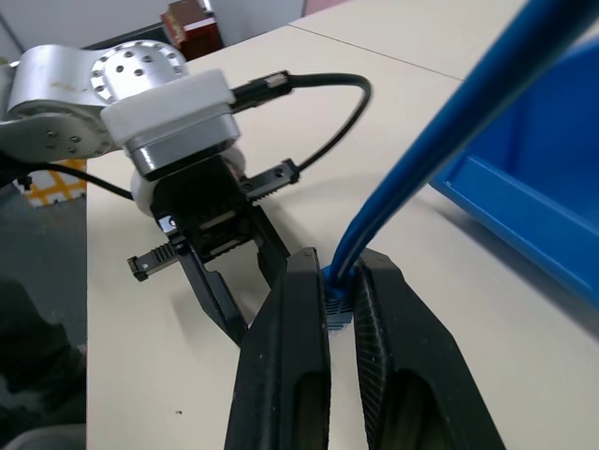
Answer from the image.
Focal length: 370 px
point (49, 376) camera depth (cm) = 83
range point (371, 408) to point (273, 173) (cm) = 16
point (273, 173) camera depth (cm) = 21
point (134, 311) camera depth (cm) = 23
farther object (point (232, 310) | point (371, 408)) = point (232, 310)
